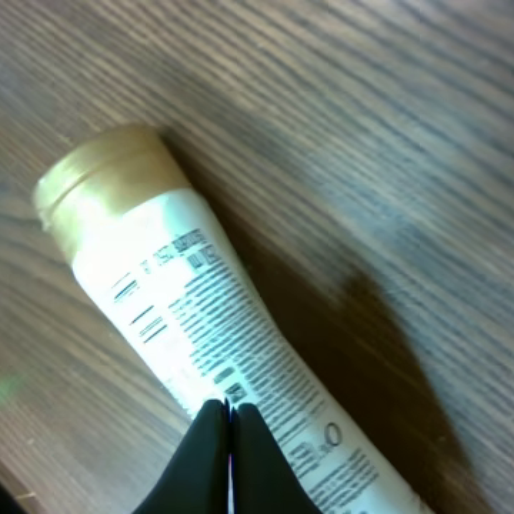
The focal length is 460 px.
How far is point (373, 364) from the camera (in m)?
0.152
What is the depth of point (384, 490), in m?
0.127
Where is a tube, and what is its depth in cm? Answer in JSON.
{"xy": [130, 222], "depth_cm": 12.8}
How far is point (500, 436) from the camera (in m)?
0.138
